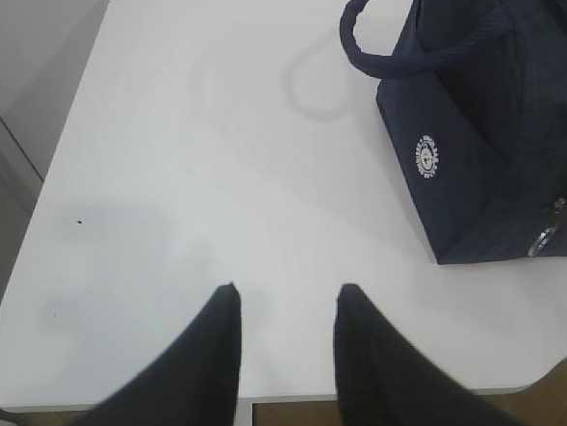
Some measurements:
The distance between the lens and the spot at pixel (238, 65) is 0.54 m.
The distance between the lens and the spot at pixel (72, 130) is 0.49 m.
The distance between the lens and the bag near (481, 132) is 0.30 m.
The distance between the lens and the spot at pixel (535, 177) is 0.28 m.
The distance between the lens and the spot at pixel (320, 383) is 0.33 m.
